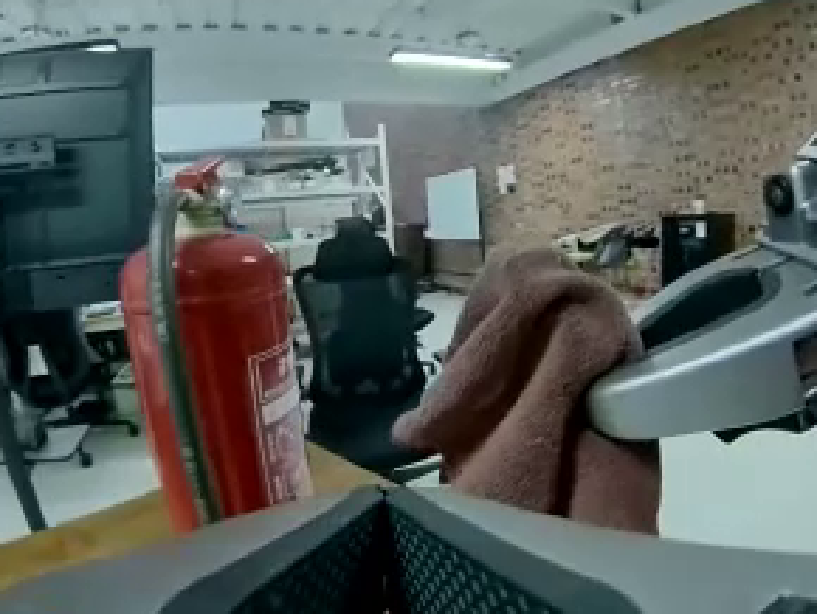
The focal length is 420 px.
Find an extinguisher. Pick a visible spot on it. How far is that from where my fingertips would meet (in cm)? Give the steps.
Where the fingertips would meet: at (410, 459), depth ≈ 11.0 cm
Extinguisher: at (232, 373), depth ≈ 27.4 cm
Forward = object depth − fingertip depth = 27.4 − 11.0 = 16.4 cm
Right of the fingertips ≈ -10.8 cm
Down from the fingertips ≈ 2.1 cm
Straight-line distance = √(forward² + right² + down²) = √(16.4² + (-10.8)² + 2.1²) = 19.7 cm
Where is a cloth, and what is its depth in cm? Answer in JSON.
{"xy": [533, 373], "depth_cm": 15.4}
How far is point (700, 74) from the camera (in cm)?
258.5
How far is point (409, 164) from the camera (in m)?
4.994
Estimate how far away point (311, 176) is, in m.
3.582
